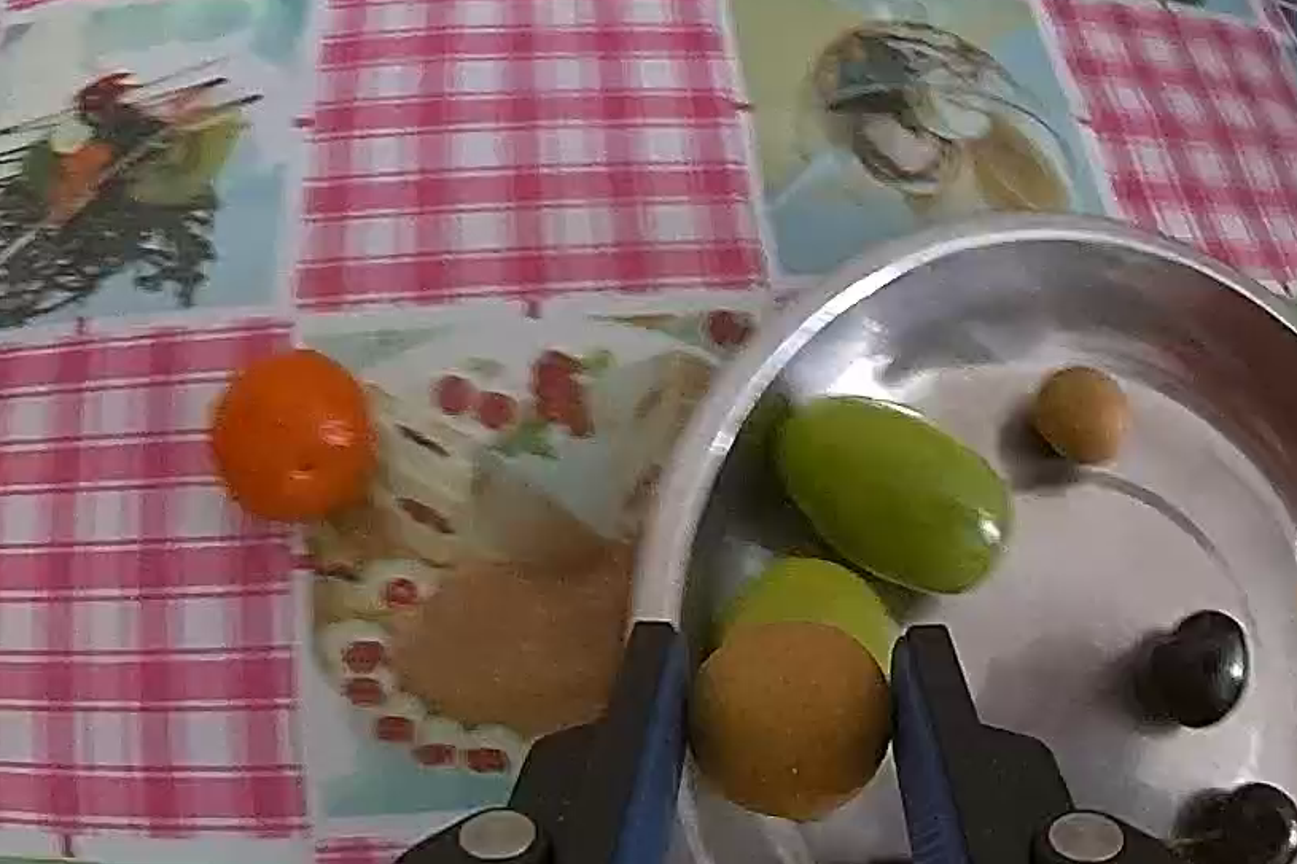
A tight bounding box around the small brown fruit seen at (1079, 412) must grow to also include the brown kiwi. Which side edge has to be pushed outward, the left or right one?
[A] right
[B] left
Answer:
[B]
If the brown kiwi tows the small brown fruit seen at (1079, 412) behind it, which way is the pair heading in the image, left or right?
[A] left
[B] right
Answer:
[A]
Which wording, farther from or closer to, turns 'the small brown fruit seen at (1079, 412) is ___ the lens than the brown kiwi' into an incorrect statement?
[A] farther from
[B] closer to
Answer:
[B]
